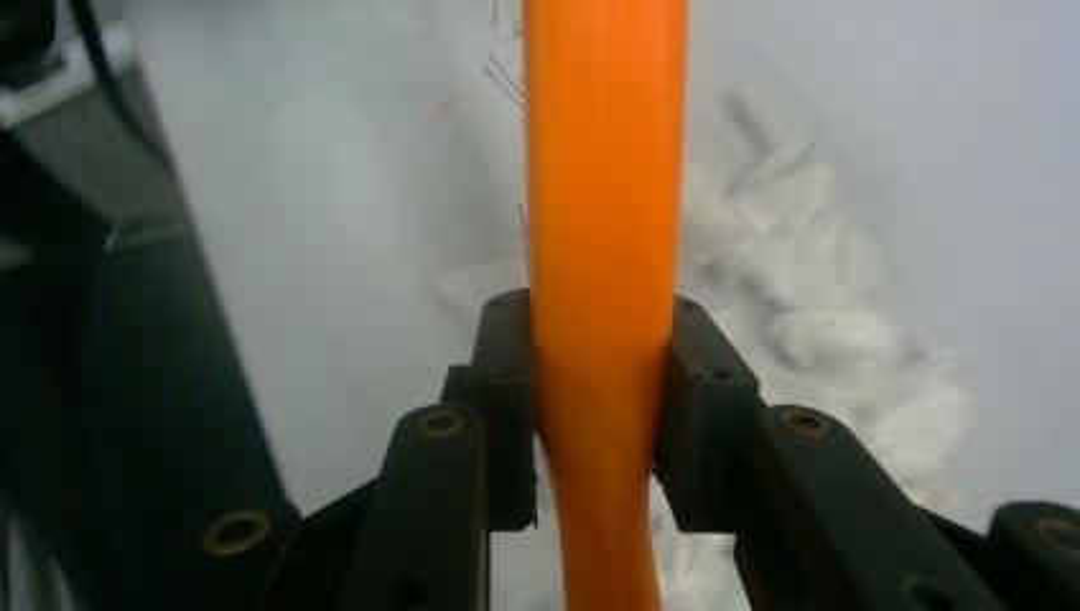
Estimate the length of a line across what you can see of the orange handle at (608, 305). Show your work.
True size ≈ 2.2 cm
Edge pixels: (531, 305), (673, 305)
Apparent size = 673 - 531 = 142 px
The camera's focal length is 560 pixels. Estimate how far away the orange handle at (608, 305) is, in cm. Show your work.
Distance = focal length · true size / apparent size = 560 · 2.2 / 142 = 8.7 cm
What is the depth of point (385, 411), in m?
0.21
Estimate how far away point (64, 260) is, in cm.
31.5
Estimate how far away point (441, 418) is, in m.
0.07
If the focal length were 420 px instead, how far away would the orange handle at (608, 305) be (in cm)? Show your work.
Distance = focal length · true size / apparent size = 420 · 2.2 / 142 = 6.5 cm
